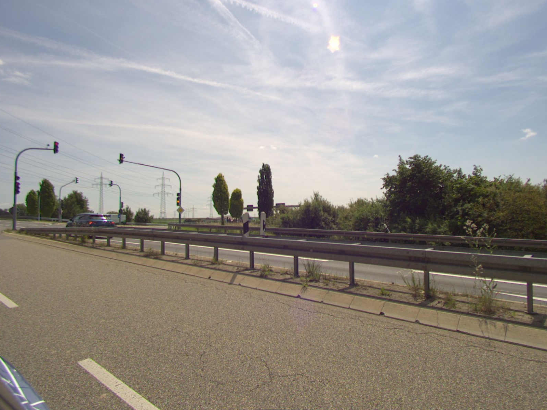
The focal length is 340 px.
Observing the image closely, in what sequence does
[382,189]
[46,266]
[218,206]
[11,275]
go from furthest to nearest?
1. [218,206]
2. [382,189]
3. [46,266]
4. [11,275]

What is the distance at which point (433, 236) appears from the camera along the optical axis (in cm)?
1660

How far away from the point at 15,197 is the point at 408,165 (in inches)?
1071

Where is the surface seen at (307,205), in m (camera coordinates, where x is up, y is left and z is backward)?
(-0.02, -3.15, -31.31)

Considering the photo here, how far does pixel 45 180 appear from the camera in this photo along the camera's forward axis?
7798cm

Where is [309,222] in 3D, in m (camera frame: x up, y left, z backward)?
(-1.60, -3.30, -31.24)

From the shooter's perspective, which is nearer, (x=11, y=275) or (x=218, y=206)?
(x=11, y=275)

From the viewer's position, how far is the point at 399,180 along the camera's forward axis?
69.4 feet

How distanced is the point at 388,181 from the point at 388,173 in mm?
543

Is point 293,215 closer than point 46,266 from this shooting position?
No

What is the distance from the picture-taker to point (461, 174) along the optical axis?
21.1 meters

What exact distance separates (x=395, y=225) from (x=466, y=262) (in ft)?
51.9

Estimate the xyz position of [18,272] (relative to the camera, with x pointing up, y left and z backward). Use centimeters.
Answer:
(-159, 621, -846)

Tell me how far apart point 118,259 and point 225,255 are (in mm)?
3792

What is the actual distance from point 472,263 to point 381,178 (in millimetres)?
18279

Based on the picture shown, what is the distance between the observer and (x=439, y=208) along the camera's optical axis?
20.6 metres

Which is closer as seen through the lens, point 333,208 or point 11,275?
point 11,275

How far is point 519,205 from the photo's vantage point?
16.2 metres

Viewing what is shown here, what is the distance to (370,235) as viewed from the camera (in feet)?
62.0

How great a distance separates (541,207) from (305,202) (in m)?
23.5

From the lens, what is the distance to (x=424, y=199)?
20919 millimetres

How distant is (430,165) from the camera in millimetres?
20579

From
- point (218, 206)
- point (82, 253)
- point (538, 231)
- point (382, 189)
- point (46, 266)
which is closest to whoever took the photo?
point (46, 266)
